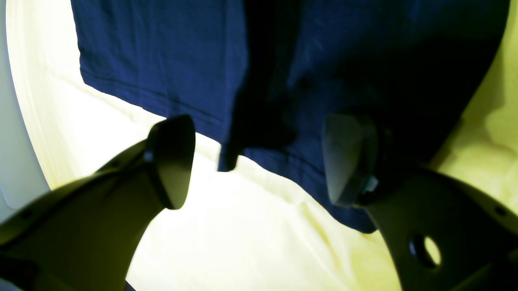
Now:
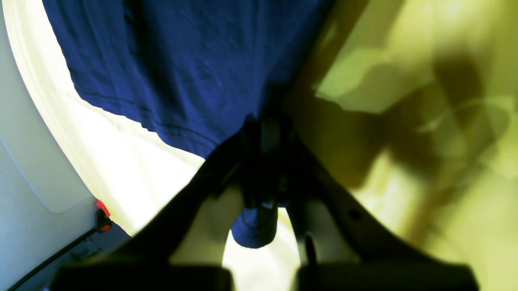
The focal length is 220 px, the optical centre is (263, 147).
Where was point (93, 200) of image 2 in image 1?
hidden
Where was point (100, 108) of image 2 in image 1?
[112, 96]
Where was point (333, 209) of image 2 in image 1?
on the gripper
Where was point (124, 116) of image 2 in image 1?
[140, 107]
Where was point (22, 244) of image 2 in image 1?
out of view
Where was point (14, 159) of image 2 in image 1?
out of view
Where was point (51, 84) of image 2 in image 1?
[41, 62]
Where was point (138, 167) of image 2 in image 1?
hidden
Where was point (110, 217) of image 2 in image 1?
hidden
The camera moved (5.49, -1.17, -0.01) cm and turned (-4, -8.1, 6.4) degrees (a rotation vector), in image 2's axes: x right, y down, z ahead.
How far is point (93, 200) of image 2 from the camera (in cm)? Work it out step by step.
In image 1: hidden, so can't triangulate
Depth ≈ 66.2 cm
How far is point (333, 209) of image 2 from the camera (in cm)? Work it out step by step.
In image 1: it moves with the camera, so can't triangulate
Depth ≈ 6.5 cm
